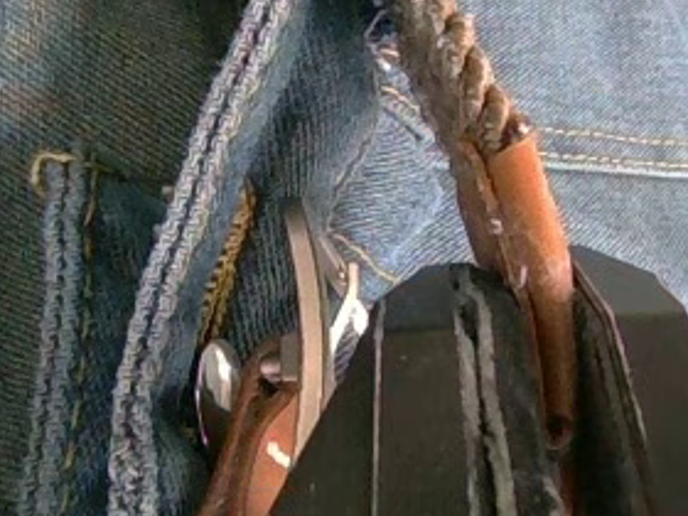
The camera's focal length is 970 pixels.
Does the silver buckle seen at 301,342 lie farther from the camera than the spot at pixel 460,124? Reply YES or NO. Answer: YES.
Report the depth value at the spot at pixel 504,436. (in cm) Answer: 6.9cm.
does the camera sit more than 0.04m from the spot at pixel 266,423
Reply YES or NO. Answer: YES.
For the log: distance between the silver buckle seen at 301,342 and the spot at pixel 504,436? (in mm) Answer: 47mm.
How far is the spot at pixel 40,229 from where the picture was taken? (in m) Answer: 0.122m.
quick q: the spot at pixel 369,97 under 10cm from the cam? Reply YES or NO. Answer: NO.
